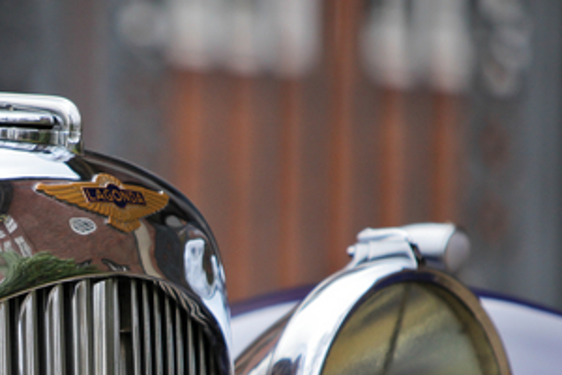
Please tell me the depth of the winged enamel badge as seen from the camera. Reply in plain English.
Along the camera's viewing axis, the winged enamel badge is 1.55 metres out.
